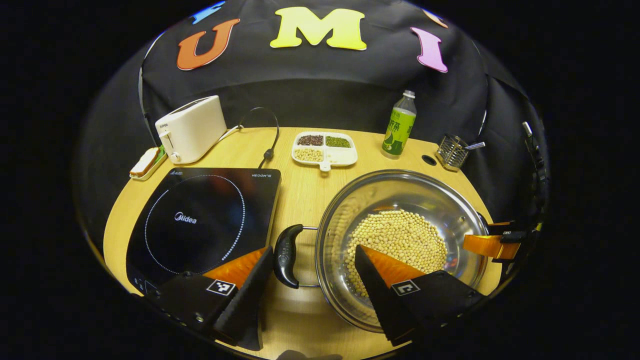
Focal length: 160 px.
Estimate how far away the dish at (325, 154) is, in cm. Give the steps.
Physical span ≈ 15.2 cm
Opposite edges: (292, 151), (356, 151)
Span in the image = 356 − 292 = 64 px
Distance from the camera = focal length × physical span ÷ span in the image = 160 × 15.2 ÷ 64 = 38.0 cm
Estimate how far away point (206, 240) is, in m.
0.145
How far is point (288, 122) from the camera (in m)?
0.540
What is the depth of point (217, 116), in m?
0.376
